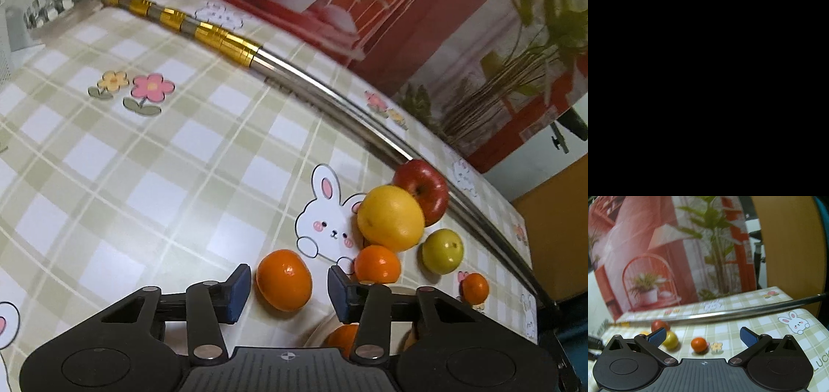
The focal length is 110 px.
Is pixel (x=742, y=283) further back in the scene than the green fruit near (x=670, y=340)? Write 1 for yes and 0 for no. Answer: 1
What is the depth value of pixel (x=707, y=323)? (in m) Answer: about 0.355 meters
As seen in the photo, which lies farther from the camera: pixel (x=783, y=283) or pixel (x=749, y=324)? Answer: pixel (x=783, y=283)
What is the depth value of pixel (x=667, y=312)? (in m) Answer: about 0.498 meters
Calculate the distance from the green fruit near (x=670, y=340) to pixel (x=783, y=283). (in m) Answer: about 0.493 meters
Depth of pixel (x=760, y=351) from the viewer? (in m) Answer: about 0.063 meters
